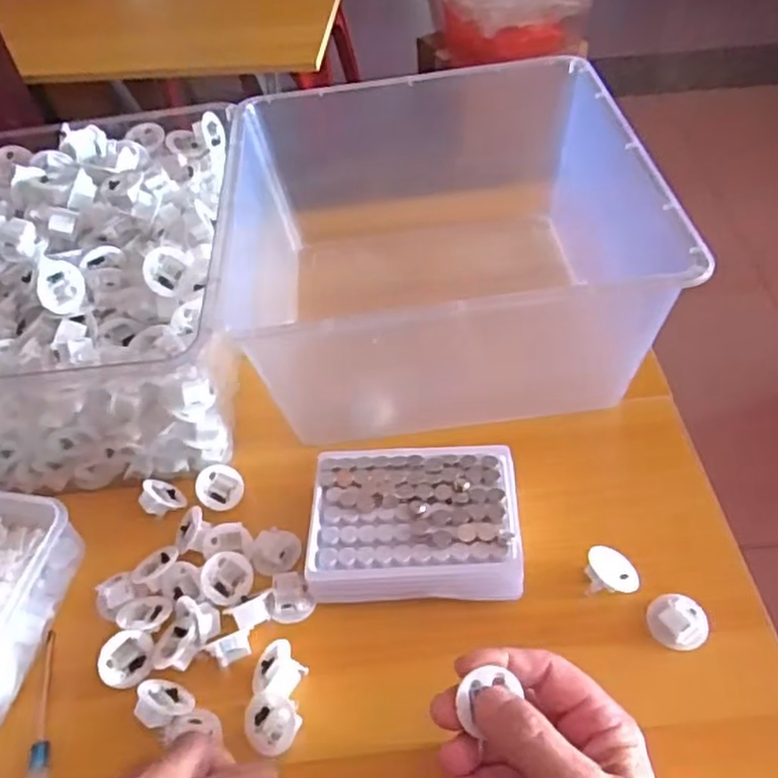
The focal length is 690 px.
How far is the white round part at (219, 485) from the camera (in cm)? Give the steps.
Opposite edges: (194, 488), (244, 488)
Real size ≈ 3.6 cm
Apparent size = 244 − 194 = 50 px
Distance from the camera = focal length × real size ÷ apparent size = 690 × 3.6 ÷ 50 = 49.7 cm
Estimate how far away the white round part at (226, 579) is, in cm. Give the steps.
Opposite edges: (226, 551), (226, 607)
Real size ≈ 3.7 cm
Apparent size = 607 − 551 = 56 px
Distance from the camera = focal length × real size ÷ apparent size = 690 × 3.7 ÷ 56 = 45.6 cm
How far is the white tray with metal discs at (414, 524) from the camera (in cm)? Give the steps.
Opposite edges: (309, 527), (519, 527)
Real size ≈ 13.8 cm
Apparent size = 519 − 309 = 210 px
Distance from the camera = focal length × real size ÷ apparent size = 690 × 13.8 ÷ 210 = 45.3 cm
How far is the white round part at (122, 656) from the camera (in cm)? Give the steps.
Opposite edges: (124, 630), (124, 689)
Real size ≈ 3.7 cm
Apparent size = 689 − 630 = 59 px
Distance from the camera = focal length × real size ÷ apparent size = 690 × 3.7 ÷ 59 = 43.3 cm
